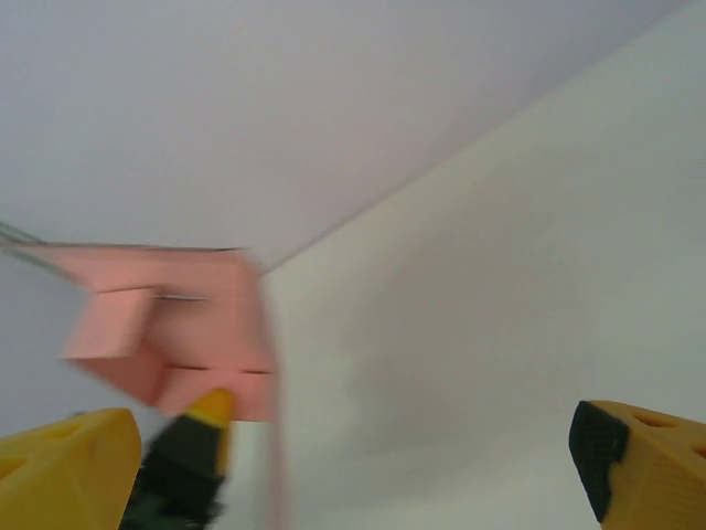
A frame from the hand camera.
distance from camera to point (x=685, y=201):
35.5 centimeters
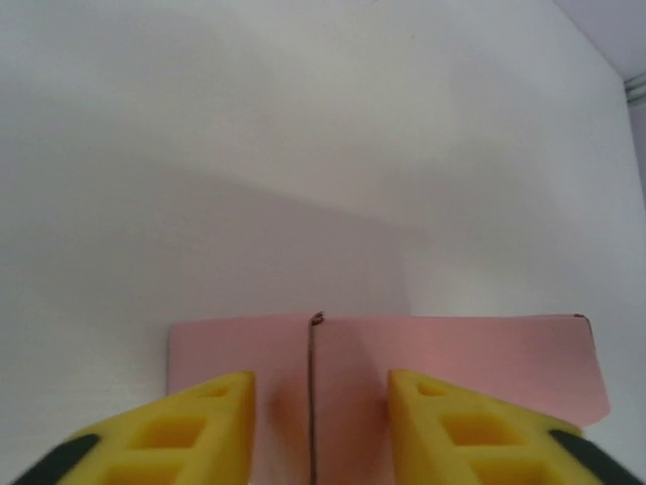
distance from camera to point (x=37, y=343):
13.9 centimeters
